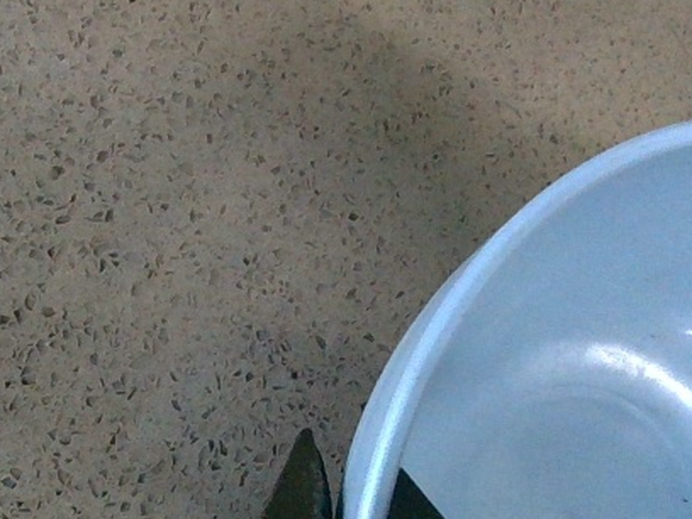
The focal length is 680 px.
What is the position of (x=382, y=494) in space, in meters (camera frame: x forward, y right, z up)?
(0.075, 0.004, -0.026)

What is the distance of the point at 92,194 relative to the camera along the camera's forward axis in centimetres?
15.0

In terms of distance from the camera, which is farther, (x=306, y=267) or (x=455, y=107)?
(x=455, y=107)

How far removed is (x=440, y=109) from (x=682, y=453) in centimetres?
11.3

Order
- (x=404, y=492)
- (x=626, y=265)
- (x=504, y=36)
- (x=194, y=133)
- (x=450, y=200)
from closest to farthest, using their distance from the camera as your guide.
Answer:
(x=404, y=492) → (x=626, y=265) → (x=194, y=133) → (x=450, y=200) → (x=504, y=36)

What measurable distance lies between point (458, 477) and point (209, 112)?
0.105 m

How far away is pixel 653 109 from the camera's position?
25.9cm

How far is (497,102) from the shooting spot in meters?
0.220

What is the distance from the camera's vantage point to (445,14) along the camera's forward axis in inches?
8.69

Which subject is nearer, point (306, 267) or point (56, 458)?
point (56, 458)

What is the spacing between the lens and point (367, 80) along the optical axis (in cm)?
19.8

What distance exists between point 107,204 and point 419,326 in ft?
0.315

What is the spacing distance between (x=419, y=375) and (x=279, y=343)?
8.7cm

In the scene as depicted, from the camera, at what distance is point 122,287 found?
0.483ft

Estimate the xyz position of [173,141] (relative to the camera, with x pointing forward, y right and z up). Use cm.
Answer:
(16.4, -4.2, 2.9)

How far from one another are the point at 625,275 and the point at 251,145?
0.303 ft

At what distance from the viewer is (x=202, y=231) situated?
16.0 centimetres

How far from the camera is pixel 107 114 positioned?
0.157 meters

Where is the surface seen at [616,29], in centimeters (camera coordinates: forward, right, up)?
(26.2, 9.6, 8.2)

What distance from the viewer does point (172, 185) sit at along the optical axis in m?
0.160

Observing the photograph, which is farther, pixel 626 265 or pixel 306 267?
pixel 306 267

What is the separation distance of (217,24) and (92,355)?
0.306 feet

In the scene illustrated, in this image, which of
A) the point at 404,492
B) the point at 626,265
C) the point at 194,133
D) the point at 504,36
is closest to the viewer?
the point at 404,492
